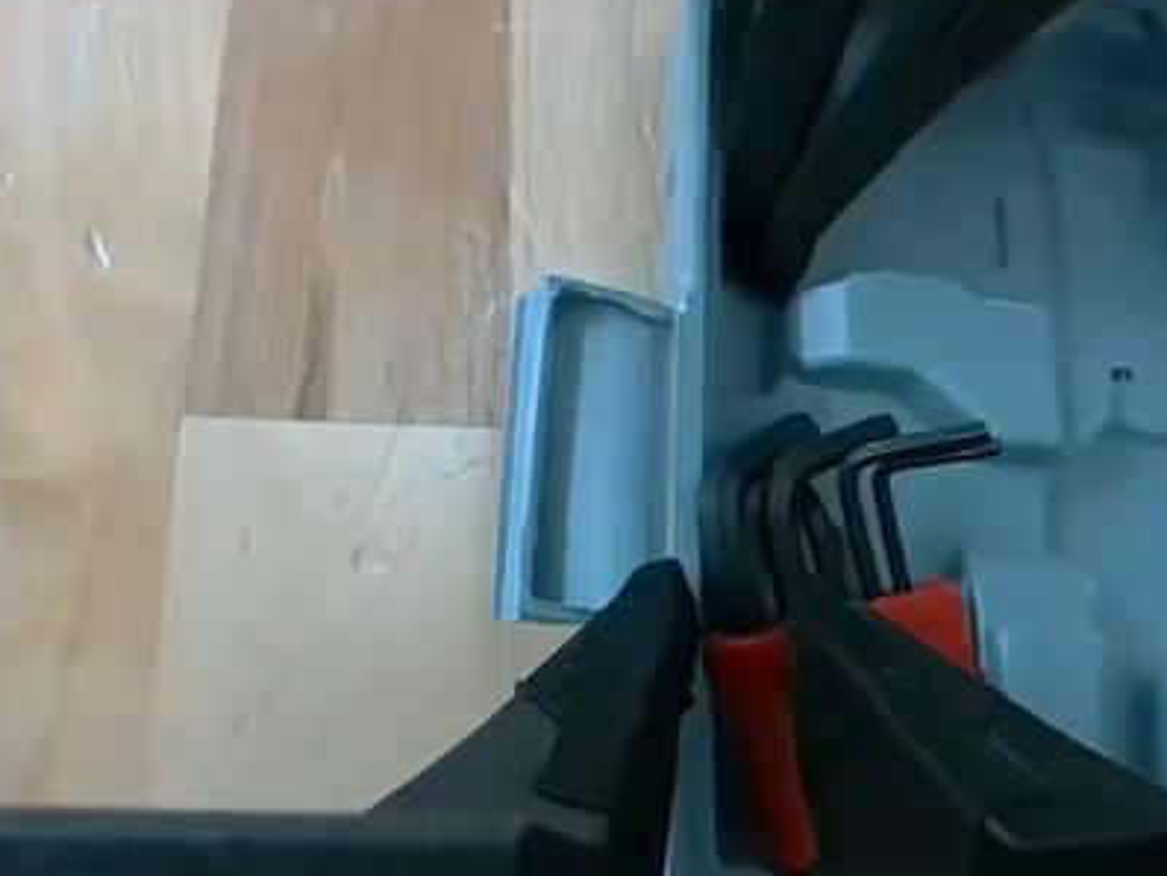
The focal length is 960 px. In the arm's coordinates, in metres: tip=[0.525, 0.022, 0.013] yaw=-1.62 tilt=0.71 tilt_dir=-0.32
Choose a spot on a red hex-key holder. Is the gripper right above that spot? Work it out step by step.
Red hex-key holder: at (765, 739)
Spot straight below the gripper: (728, 618)
Offset right in the picture ≈ 0.003 m
Offset up in the picture ≈ -0.014 m
Picture right, in the arm's axes = (cos(yaw), sin(yaw)) = (cos(-1.62), sin(-1.62)) = (-0.049, -0.999)
Picture up, in the arm's axes = (-sin(yaw), cos(yaw)) = (0.999, -0.049)
Move = offset right × picture right + offset up × picture up = 0.003 × (-0.049, -0.999) + (-0.014) × (0.999, -0.049) = (-0.014, -0.002) m
Goal = tip + move = (0.525, 0.022) + (-0.014, -0.002) = (0.511, 0.020) m
Length of the move = √((-0.014)² + (-0.002)²) = 0.014 m
Lined up (within 0.02 m)? 0.014 < 0.02, so yes
